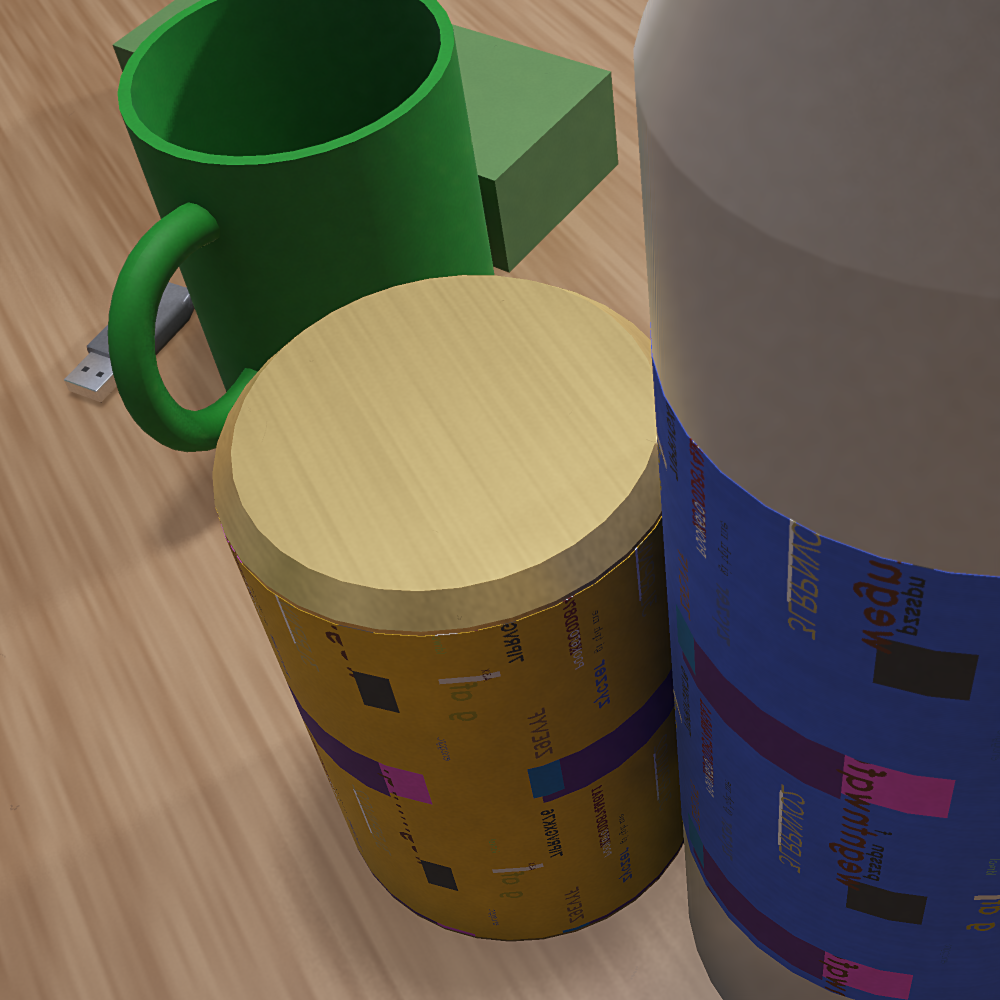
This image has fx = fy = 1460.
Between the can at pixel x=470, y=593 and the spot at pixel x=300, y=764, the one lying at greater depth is the spot at pixel x=300, y=764.
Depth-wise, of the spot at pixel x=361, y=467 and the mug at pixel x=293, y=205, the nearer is the spot at pixel x=361, y=467.
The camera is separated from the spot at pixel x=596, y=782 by 24.2 centimetres.
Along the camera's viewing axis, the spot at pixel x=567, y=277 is 40.7 centimetres out.
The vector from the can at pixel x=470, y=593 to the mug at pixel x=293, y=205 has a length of 14.2 centimetres.
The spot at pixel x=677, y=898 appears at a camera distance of 28.4 centimetres.
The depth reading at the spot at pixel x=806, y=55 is 11.8 centimetres.
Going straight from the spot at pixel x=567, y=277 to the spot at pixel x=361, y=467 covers 20.2 centimetres.
